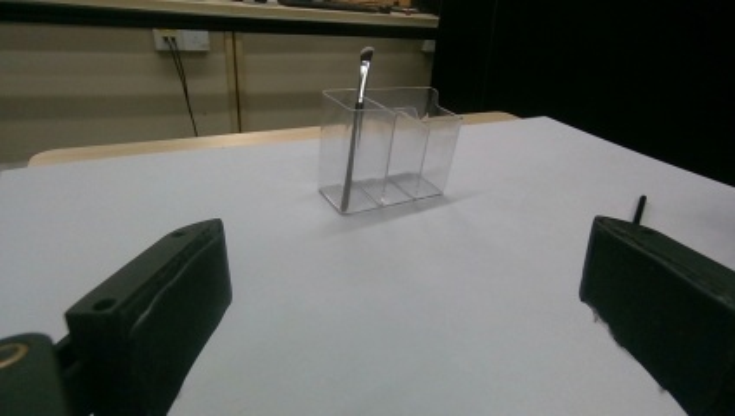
### whether pixel (403, 380) is farther from the viewer than pixel (671, 375)
yes

### Does pixel (314, 94) or pixel (70, 118) sit farther from the camera?
pixel (314, 94)

### please estimate depth for pixel (148, 39)
Roughly is fine.
4 feet

### What is the distance between the camera and pixel (434, 75)? Roughly is fine.
5 feet

